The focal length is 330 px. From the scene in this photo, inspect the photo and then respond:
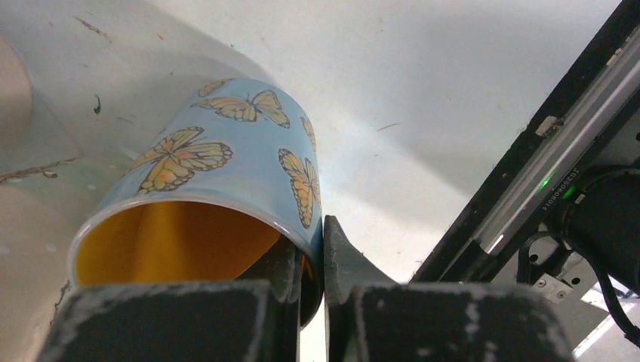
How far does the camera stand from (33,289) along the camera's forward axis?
0.117 m

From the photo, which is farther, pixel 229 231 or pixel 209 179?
pixel 229 231

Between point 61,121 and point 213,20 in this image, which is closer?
point 213,20

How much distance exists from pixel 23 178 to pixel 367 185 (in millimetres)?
187

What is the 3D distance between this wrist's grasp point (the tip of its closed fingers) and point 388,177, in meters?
0.090

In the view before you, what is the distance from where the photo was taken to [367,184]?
22.5cm

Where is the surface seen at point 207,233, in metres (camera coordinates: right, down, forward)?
(-0.056, 0.025, 0.159)

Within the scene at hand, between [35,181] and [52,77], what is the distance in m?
0.090

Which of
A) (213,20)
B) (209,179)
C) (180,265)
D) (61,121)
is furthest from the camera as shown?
(61,121)

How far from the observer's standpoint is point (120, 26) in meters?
0.193

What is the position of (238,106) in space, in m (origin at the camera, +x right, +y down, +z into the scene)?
(-0.036, -0.032, 0.139)

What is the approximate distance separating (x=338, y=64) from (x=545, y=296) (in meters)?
0.228

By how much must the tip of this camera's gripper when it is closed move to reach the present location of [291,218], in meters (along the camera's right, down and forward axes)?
(-0.008, -0.007, -0.049)

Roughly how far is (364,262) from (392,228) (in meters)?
0.152

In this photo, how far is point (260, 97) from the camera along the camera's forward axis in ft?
0.510

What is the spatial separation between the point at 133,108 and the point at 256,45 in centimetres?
9.1

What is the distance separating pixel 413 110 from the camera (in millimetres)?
208

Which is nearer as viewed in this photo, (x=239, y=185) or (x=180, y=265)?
(x=239, y=185)

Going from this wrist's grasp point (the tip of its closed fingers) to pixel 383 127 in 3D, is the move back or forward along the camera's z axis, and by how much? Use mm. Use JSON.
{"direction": "forward", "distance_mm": 62}

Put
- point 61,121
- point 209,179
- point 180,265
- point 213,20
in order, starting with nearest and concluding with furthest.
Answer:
point 209,179, point 180,265, point 213,20, point 61,121

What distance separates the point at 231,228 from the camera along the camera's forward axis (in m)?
0.164

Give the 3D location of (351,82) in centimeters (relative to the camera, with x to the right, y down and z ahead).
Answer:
(1.8, -6.2, 20.3)

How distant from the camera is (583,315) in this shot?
0.826 feet

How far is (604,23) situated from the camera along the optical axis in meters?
0.193

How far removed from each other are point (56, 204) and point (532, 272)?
0.972ft

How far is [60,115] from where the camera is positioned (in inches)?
8.30

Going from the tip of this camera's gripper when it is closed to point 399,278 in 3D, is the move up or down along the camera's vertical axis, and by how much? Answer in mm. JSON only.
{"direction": "down", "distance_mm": 57}
